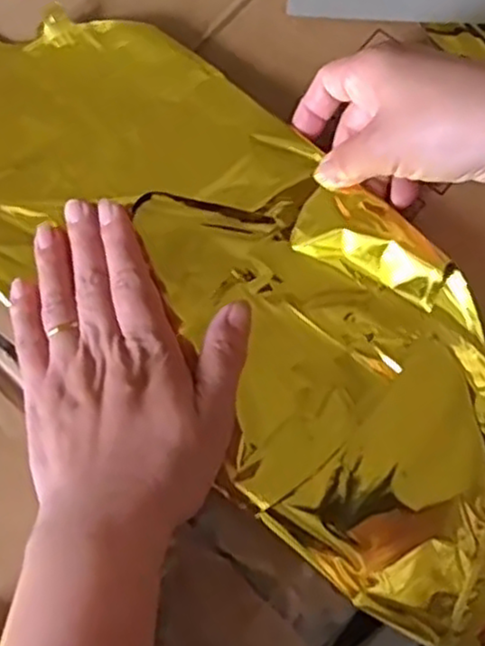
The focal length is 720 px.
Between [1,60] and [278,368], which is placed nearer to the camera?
[278,368]

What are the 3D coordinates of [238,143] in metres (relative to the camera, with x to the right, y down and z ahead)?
(-0.002, -0.097, 0.378)

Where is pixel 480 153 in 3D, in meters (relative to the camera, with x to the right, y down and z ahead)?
(0.100, -0.071, 0.292)

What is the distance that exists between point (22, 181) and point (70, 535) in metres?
0.190

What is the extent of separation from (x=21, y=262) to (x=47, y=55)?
0.128m

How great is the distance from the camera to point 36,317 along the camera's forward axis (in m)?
0.366

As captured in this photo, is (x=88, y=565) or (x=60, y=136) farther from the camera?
(x=60, y=136)

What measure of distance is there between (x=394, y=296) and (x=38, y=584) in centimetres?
19.7

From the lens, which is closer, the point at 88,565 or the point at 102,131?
the point at 88,565

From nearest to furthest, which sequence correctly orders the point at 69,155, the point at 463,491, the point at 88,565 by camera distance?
the point at 88,565
the point at 463,491
the point at 69,155

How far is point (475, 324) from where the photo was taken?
0.357m

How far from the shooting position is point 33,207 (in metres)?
0.389

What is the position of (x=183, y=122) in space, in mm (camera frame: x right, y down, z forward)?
(-33, -112, 389)

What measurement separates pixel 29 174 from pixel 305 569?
0.800ft

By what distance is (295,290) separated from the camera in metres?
0.371

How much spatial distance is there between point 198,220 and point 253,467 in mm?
125

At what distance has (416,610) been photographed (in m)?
0.347

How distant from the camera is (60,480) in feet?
1.058

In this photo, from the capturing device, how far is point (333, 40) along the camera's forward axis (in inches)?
15.52

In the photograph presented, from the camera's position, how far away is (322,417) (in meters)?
0.360

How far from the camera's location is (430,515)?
0.351 meters

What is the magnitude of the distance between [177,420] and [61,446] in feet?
0.171

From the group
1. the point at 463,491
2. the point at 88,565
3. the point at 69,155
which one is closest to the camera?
the point at 88,565
